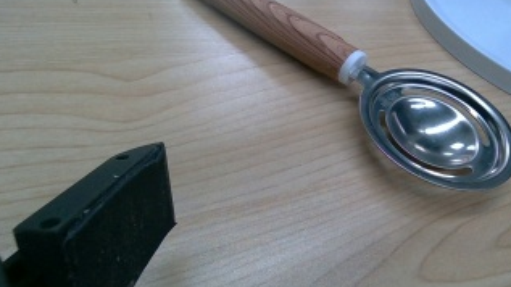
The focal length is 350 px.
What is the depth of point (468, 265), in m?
0.127
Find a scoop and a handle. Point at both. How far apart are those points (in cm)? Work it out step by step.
Scoop: at (437, 128), depth ≈ 15.5 cm
Handle: at (316, 47), depth ≈ 16.6 cm
Gap in the image plane ≈ 6.6 cm
Depth gap = 16.6 − 15.5 = 1.1 cm
Straight-line distance = √(gap in the image plane² + depth gap²) = √(6.6² + 1.1²) = 6.7 cm
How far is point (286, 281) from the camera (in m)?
0.111
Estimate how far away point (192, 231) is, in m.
0.115
